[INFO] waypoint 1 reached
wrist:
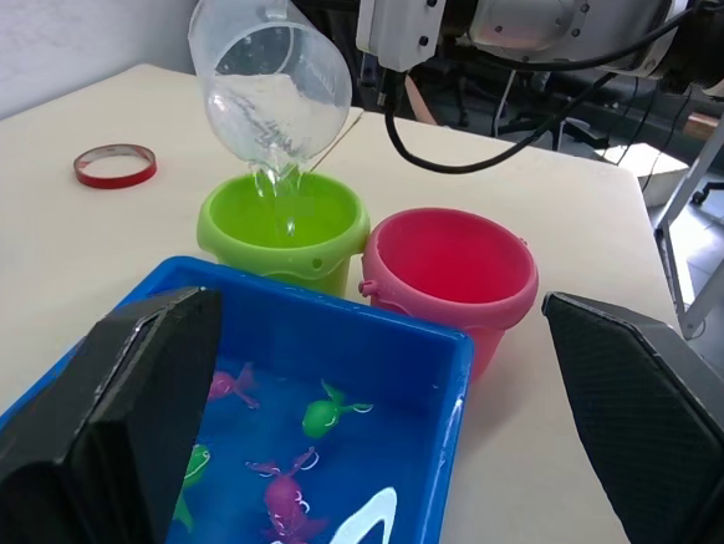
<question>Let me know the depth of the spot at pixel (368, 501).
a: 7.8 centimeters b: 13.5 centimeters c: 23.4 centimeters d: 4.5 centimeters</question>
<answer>c</answer>
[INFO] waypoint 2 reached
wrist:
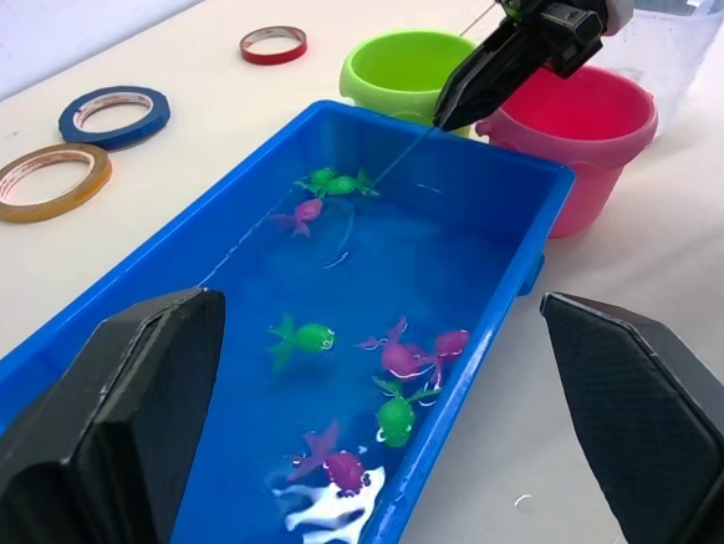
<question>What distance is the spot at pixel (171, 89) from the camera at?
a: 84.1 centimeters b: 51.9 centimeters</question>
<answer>b</answer>
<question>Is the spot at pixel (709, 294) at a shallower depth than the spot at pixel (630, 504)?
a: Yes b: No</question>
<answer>b</answer>
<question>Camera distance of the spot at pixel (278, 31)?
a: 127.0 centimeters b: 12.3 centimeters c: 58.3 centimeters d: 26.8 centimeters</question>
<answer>c</answer>
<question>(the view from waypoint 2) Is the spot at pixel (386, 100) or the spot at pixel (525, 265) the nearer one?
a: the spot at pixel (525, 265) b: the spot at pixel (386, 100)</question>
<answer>a</answer>
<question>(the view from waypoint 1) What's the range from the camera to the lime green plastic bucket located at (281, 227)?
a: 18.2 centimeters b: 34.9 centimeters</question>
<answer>b</answer>
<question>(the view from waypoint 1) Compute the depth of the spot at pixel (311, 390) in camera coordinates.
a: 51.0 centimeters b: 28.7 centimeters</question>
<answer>b</answer>
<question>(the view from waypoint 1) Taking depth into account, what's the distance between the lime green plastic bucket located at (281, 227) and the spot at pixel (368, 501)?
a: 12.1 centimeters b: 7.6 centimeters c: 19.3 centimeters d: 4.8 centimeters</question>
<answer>c</answer>
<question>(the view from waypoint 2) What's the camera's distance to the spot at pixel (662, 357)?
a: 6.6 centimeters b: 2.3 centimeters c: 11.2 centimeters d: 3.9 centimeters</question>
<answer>a</answer>
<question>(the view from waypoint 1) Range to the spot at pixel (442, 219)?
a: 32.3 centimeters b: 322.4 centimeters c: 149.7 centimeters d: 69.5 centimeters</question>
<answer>a</answer>
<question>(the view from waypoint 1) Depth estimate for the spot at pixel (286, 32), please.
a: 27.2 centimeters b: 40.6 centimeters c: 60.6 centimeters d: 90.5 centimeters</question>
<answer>a</answer>
